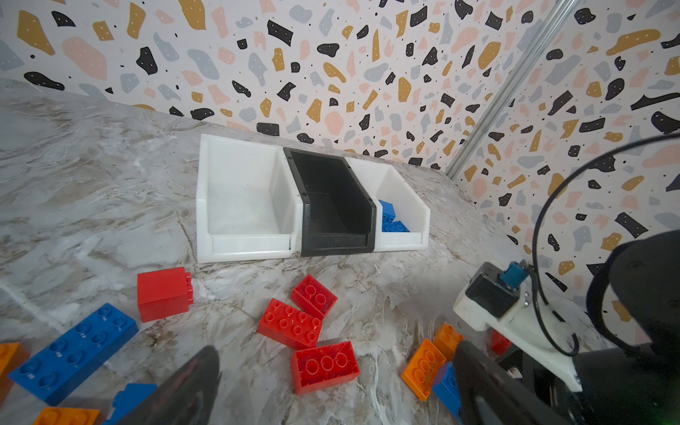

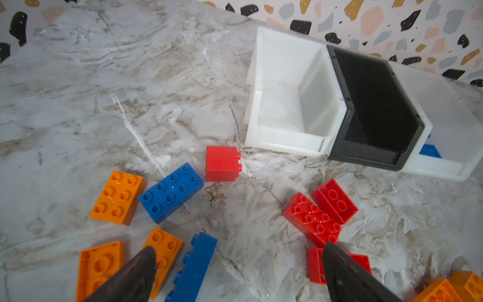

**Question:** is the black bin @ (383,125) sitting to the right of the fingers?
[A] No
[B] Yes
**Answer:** B

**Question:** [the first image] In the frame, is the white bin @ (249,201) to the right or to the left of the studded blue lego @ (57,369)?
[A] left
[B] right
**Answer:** B

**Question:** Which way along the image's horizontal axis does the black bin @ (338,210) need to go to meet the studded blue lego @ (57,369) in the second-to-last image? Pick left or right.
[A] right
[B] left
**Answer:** B

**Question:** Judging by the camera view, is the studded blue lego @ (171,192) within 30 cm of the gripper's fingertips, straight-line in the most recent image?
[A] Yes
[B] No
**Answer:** A

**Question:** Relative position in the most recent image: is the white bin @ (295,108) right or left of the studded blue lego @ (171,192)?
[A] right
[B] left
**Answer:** A

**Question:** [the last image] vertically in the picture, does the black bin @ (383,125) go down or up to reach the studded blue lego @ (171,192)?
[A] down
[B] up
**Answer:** A

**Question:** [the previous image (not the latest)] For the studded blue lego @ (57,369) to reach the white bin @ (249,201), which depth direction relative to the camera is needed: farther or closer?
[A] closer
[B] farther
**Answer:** B

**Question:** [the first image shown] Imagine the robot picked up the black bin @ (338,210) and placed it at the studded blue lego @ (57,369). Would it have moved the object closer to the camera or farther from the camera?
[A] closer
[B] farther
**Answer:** A

